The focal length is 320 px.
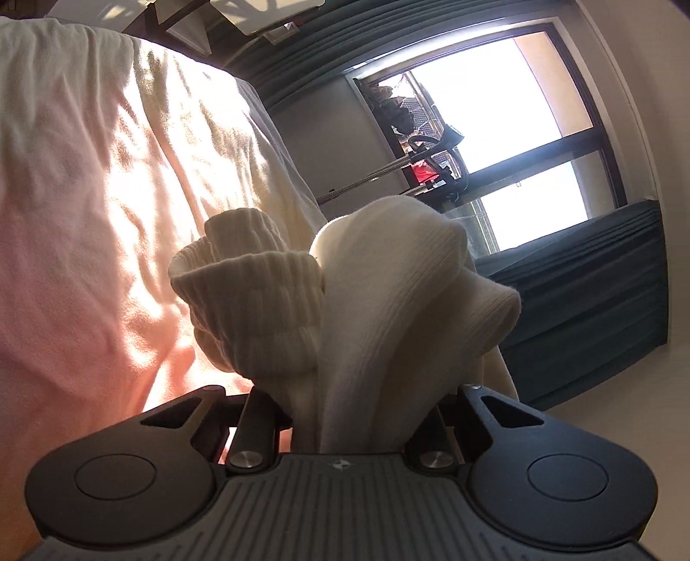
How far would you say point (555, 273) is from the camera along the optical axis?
1540mm

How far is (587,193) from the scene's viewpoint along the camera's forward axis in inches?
60.92

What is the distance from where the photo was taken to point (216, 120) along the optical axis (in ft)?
1.108

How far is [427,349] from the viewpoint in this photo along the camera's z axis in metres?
0.077

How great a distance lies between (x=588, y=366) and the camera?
1.680 metres

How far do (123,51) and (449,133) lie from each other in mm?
1267

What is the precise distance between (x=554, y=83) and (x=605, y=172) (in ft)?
2.177

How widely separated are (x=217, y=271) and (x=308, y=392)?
0.039 m

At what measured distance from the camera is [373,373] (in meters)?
0.072

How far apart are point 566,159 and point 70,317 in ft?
7.239

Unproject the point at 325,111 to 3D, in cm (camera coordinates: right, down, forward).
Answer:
(-8.2, -94.1, 153.7)

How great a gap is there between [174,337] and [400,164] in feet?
4.052

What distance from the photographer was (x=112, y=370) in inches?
6.21

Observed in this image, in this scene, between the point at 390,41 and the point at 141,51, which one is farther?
the point at 390,41

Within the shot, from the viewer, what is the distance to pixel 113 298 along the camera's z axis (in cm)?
17.2

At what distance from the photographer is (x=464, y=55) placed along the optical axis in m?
1.464

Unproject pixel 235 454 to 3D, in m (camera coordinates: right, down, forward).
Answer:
(-0.023, 0.037, 0.062)

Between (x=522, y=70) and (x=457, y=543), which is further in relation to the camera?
(x=522, y=70)

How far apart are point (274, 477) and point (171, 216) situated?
9.69 inches

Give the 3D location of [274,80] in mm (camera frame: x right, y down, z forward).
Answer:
(-347, -1079, 1408)

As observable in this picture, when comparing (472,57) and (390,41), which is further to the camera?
(472,57)

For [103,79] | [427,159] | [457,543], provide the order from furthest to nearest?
[427,159], [103,79], [457,543]

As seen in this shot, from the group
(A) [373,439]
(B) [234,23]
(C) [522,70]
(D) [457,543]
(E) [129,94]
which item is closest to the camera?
(D) [457,543]
